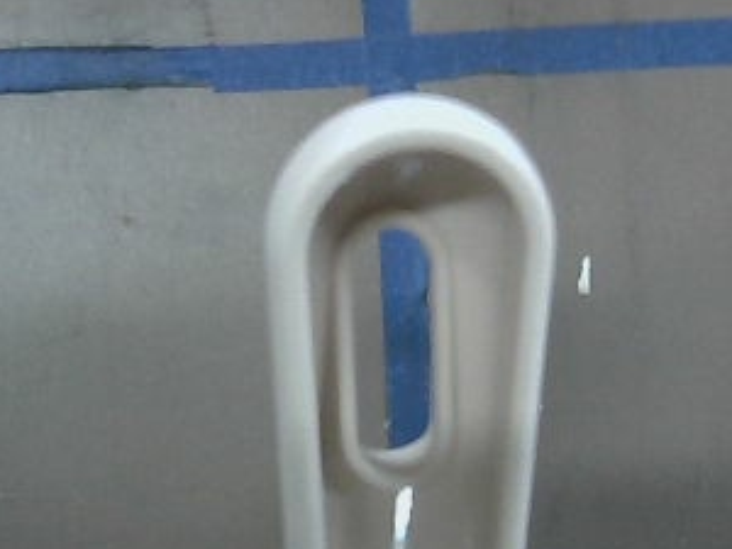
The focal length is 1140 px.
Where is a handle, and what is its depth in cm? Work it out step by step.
Location: (403, 535)
Edge pixels: (284, 513), (525, 513)
Apparent size = 525 - 284 = 241 px
Real size ≈ 3.1 cm
Distance from the camera = focal length * real size / apparent size = 1140 * 3.1 / 241 = 14.7 cm
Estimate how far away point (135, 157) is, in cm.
24.2
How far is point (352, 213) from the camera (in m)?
0.13
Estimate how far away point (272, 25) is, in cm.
24.1
